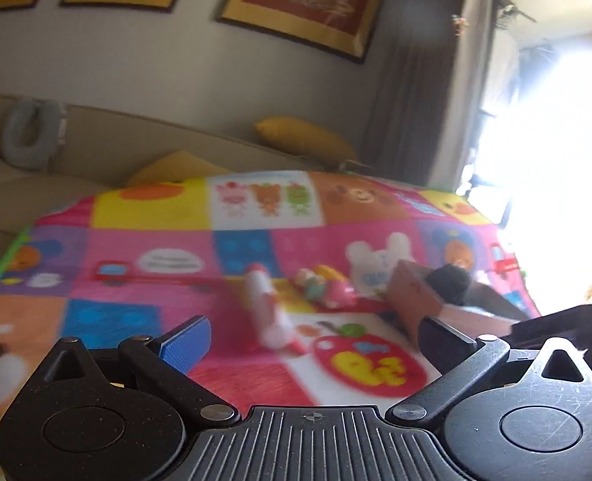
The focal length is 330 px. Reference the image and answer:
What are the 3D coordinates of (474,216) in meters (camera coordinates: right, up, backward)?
(0.475, 0.063, -0.773)

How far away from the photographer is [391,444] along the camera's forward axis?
0.051m

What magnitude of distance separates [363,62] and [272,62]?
1.352 ft

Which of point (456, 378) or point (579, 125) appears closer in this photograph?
point (456, 378)

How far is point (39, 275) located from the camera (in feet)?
0.918

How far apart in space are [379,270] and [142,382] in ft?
1.690

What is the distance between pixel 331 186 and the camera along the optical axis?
0.616 m

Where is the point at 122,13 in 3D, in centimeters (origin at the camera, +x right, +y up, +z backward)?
(-82.9, 105.6, -108.2)

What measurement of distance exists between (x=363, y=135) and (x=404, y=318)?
1.132 m

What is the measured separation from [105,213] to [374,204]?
0.480 metres

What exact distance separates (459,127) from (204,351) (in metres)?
0.951

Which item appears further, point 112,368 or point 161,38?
point 161,38

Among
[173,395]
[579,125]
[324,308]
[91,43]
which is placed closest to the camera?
[173,395]

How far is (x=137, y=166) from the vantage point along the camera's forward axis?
42.17 inches

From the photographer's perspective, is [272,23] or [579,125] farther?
[579,125]

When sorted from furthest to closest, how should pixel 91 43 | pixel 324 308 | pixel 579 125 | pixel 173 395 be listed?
pixel 579 125 → pixel 91 43 → pixel 324 308 → pixel 173 395

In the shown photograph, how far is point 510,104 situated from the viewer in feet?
5.400

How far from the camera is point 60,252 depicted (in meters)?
0.348

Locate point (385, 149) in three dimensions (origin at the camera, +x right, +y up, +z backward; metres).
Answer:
(0.341, 0.348, -1.177)

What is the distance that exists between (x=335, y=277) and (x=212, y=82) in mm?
1138

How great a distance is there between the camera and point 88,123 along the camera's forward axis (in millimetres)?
1009

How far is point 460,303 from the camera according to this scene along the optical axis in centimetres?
45.2

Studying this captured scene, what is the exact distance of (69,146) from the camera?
100.7 cm
